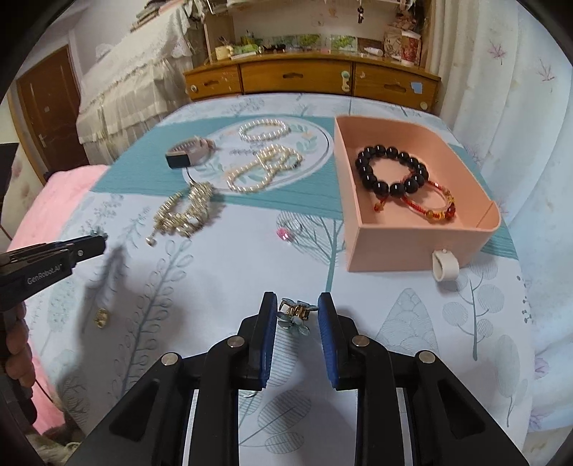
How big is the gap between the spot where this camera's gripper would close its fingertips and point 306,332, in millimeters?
18

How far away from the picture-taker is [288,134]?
28.2 centimetres

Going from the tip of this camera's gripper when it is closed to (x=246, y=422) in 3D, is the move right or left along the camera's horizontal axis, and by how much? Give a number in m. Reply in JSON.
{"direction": "left", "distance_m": 0.030}

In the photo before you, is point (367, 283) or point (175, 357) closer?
point (175, 357)

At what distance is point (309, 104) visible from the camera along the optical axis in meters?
0.362

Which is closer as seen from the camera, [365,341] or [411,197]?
[365,341]

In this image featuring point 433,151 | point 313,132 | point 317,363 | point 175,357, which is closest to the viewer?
point 175,357

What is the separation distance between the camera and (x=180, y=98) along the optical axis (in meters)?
0.896

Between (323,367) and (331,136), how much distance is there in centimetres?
27.7

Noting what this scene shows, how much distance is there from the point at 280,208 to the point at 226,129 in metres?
0.223

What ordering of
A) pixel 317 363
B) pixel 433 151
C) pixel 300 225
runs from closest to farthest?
pixel 317 363 → pixel 300 225 → pixel 433 151

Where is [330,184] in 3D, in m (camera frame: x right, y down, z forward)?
(0.034, -0.062, 0.211)

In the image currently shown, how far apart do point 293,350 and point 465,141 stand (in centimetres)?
70.0

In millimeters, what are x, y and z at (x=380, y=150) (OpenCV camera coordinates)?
(100, -114, 228)

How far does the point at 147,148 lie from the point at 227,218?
0.309 m

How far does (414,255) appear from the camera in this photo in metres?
0.133

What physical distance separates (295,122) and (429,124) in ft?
0.864

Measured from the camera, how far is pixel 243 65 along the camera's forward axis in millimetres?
700

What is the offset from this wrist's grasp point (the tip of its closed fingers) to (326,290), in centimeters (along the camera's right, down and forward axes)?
(1.9, -0.7, 1.7)

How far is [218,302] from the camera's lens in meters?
0.145

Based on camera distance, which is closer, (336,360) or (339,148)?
(336,360)

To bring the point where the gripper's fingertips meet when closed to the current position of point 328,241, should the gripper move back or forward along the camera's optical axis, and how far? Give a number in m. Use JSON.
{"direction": "forward", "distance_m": 0.041}

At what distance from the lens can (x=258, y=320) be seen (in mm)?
89

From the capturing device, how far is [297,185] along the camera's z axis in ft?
0.695

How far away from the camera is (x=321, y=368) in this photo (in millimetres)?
117

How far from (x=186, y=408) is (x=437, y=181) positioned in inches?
11.28

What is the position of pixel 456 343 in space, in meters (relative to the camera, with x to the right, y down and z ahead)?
(0.113, 0.068, 0.113)
